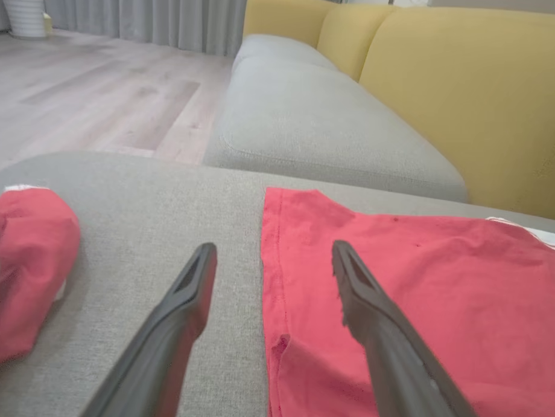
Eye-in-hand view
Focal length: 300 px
Compared with the point at (146,29), is the point at (427,233) farther from the camera? no
How far off is the point at (516,338) from whoever took this picture, in mm? No need to be exact. Don't use digits. two hundred twenty millimetres
Estimate depth: the point at (478,103). (Unit: mm) No need to be exact. Don't use digits. seven hundred nine millimetres
I'm wondering how far the point at (516,338) is from the point at (470,115). (Unit: mm) No need to be exact. Don't use digits. six hundred sixty-six millimetres
What's the camera depth reading for the point at (299,23), in mm? No need to be exact. Don't use digits. two thousand four hundred eighty-five millimetres
what depth is the point at (166,332) at
(Unit: mm) No need to be exact. Don't use digits. sixty-eight millimetres
Estimate the camera's range to the point at (470,115). (Unit: mm) No need to be exact. Don't use digits. seven hundred twenty-six millimetres
How much distance lies between the point at (478,103) and the point at (299,23), point to point, in mm? No need to be exact. Don't use digits. two thousand two hundred four millimetres
